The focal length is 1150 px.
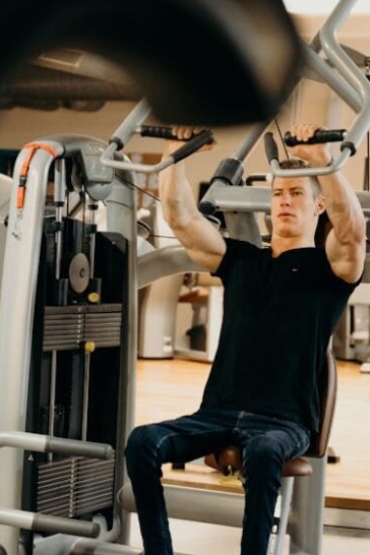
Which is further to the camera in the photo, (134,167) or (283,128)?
(134,167)

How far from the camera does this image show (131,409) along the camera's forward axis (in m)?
3.26

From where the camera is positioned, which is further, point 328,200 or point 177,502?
point 177,502

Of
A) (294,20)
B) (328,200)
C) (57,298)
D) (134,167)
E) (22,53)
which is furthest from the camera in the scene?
(57,298)

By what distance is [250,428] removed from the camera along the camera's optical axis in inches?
107

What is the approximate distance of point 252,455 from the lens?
102 inches

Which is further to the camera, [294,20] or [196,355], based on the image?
[196,355]

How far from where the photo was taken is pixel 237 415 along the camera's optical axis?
2.78 metres

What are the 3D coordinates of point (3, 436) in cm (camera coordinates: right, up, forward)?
(-43, -37, 271)

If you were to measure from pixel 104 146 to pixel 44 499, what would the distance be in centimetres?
96

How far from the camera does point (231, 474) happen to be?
9.74ft

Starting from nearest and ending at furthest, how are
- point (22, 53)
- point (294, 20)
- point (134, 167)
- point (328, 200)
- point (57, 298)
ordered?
point (22, 53) < point (294, 20) < point (134, 167) < point (328, 200) < point (57, 298)

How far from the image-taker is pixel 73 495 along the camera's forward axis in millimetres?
3072

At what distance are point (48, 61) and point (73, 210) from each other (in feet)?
9.43

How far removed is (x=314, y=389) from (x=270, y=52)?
8.50 ft

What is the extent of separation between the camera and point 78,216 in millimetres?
3271

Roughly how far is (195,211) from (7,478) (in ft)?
2.70

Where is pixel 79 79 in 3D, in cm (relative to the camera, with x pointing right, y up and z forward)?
(-2, 4, 26)

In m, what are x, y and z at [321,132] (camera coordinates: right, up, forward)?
(0.12, 0.13, 1.02)

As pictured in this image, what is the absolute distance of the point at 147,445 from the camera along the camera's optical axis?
2677 mm

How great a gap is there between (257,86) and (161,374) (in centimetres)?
691

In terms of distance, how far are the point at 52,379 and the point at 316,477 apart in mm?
765

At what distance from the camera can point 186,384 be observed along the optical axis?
21.7 feet
